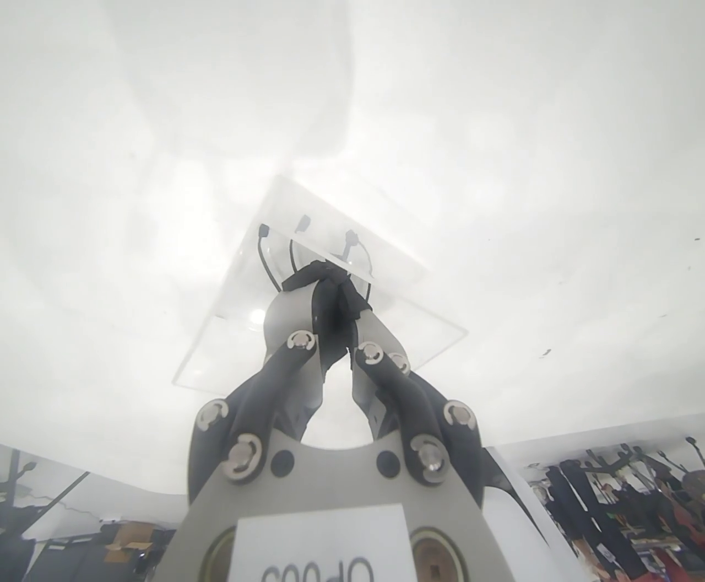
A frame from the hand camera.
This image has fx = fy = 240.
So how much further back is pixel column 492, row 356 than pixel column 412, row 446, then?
132 millimeters
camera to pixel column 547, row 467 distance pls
2700 millimeters
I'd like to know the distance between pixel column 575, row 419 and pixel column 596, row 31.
372 millimeters
